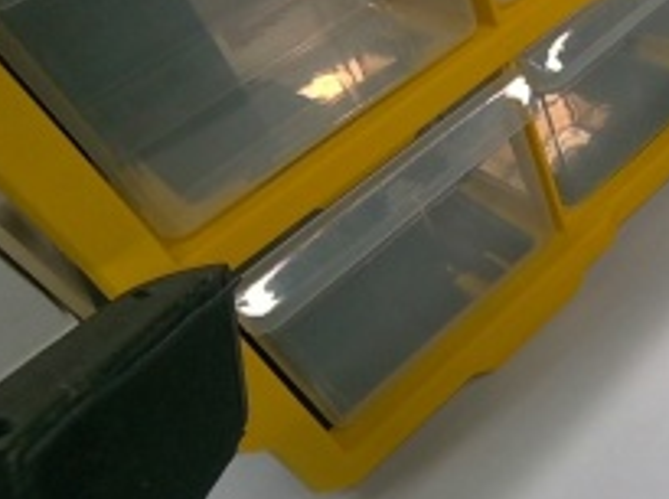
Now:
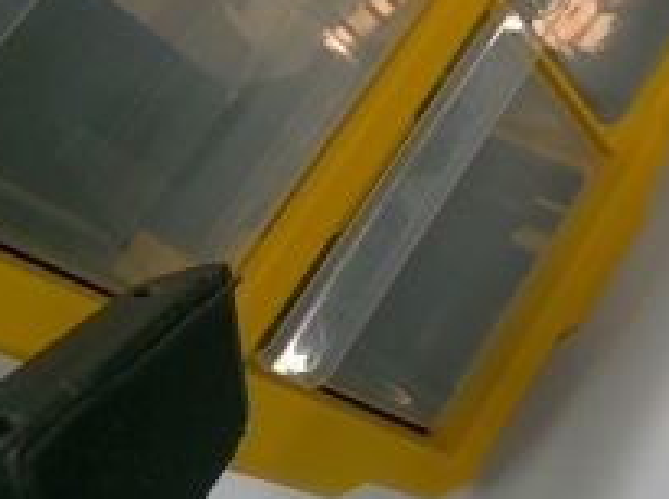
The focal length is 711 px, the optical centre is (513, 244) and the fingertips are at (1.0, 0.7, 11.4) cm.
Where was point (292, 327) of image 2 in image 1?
[261, 270]
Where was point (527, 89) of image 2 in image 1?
[509, 150]
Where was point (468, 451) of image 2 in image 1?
[363, 454]
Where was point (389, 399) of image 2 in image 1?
[311, 382]
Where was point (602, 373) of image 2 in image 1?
[503, 419]
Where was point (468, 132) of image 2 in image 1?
[458, 158]
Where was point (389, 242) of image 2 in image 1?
[366, 227]
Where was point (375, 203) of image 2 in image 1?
[363, 192]
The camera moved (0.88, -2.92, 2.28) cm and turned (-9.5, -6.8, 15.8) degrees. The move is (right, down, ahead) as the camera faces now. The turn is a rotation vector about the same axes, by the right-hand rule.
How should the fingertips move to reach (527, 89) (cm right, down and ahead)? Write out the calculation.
Same point in image 1: (509, 150)
Lens distortion: small
Corrected for the turn = (509, 150) rotated by (9.5, 6.8, -15.8) degrees = (551, 20)
Disparity in y = 20 - 89 = -69 px
Pixels from centre = 20 - 244 = -224 px
Depth = (focal length × move down - pixels from centre × move ahead) / disparity = (711 × (-2.92) - (-224) × 2.28) / (-69) = (-2076.12 - (-510.72)) / (-69) = -1565.4 / (-69) = 22.7 cm
Right of the camera = (x - centre x) × depth / focal length = (527 - 513) × 22.7 / 711 = 0.4 cm
Down from the camera = (y - centre y) × depth / focal length = (89 - 244) × 22.7 / 711 = -4.9 cm
Offset = (right, down, depth) - fingertips = (0.4, -4.9, 22.7) - (1.0, 0.7, 11.4) = (-0.6, -5.6, 11.3) cm
Between the fingers? no
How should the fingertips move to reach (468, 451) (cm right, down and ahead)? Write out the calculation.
Same point in image 1: (363, 454)
Lens distortion: small
Corrected for the turn = (363, 454) rotated by (9.5, 6.8, -15.8) degrees = (496, 350)
Disparity in y = 350 - 451 = -101 px
Pixels from centre = 350 - 244 = 106 px
Depth = (focal length × move down - pixels from centre × move ahead) / disparity = (711 × (-2.92) - 106 × 2.28) / (-101) = (-2076.12 - 241.68) / (-101) = -2317.8 / (-101) = 22.9 cm
Right of the camera = (x - centre x) × depth / focal length = (468 - 513) × 22.9 / 711 = -1.4 cm
Down from the camera = (y - centre y) × depth / focal length = (451 - 244) × 22.9 / 711 = 6.7 cm
Offset = (right, down, depth) - fingertips = (-1.4, 6.7, 22.9) - (1.0, 0.7, 11.4) = (-2.4, 6.0, 11.5) cm
Between the fingers? no
